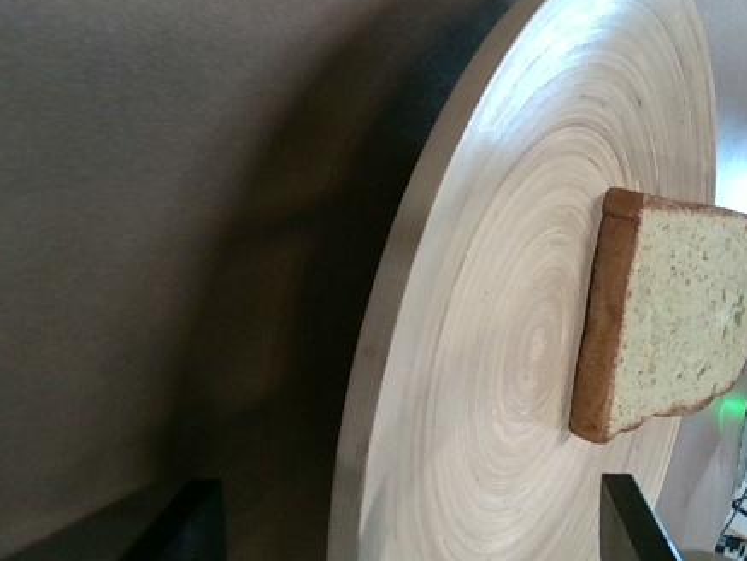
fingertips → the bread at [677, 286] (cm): 20
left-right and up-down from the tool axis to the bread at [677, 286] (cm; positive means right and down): (12, -3)
